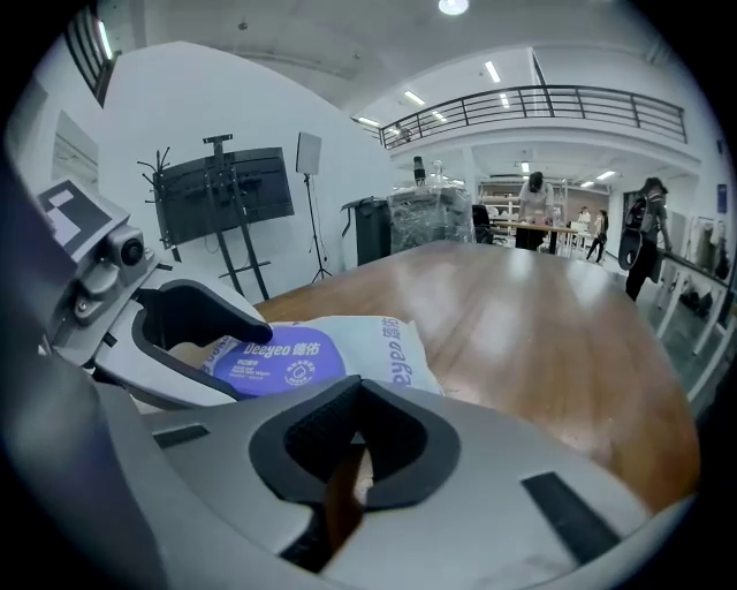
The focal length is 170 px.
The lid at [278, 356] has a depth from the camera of 13 cm.
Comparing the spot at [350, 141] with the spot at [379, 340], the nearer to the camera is the spot at [379, 340].
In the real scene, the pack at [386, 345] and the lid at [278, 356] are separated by 9 cm, point to point.
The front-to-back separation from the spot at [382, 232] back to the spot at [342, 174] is 37 cm.
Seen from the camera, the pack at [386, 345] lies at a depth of 13 cm.
